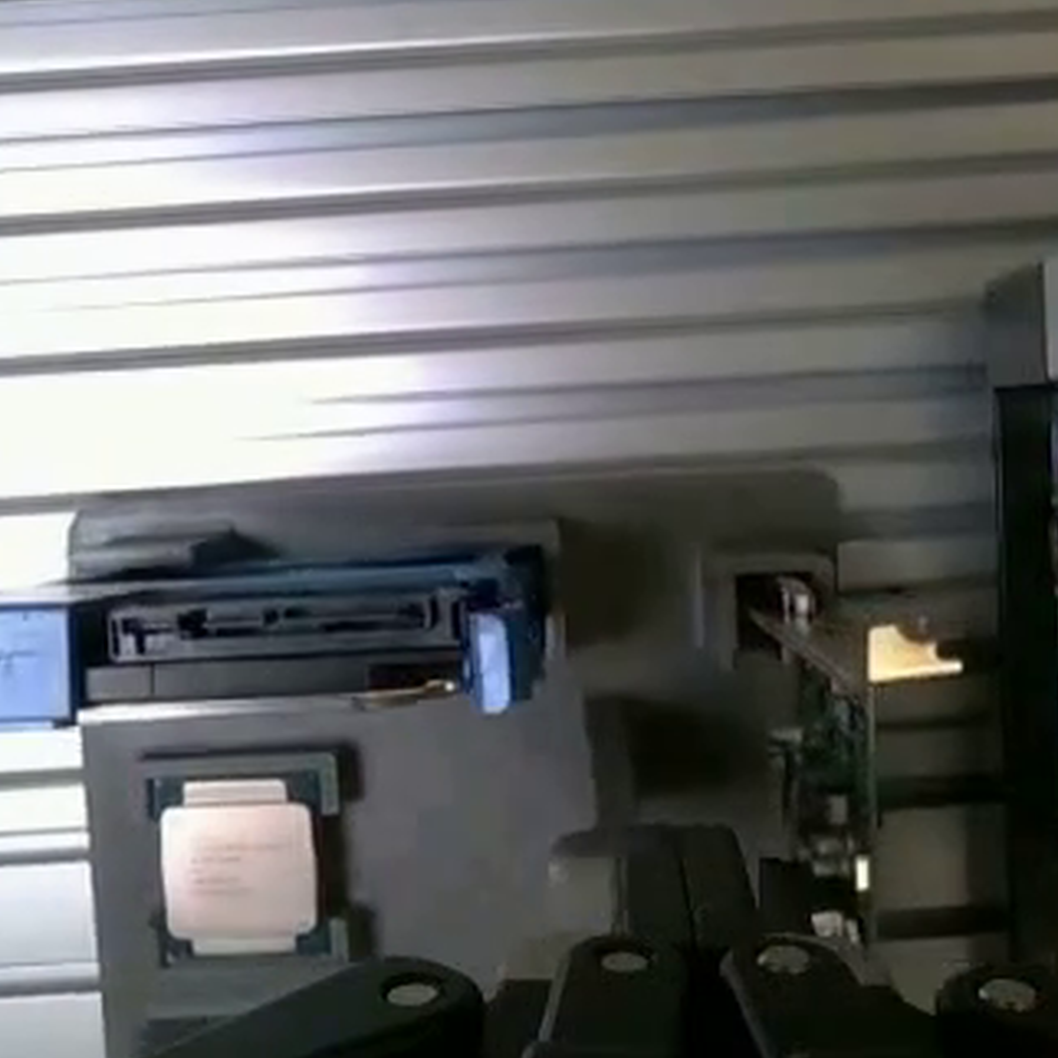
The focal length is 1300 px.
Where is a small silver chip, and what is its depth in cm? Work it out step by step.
Location: (234, 842)
Opposite edges: (239, 783), (239, 951)
Size in the image = 951 - 783 = 168 px
Actual size ≈ 4.7 cm
Depth = focal length * actual size / size in the image = 1300 * 4.7 / 168 = 36.4 cm
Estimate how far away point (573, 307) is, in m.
0.371
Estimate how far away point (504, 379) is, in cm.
37.1
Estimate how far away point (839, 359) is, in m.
0.372
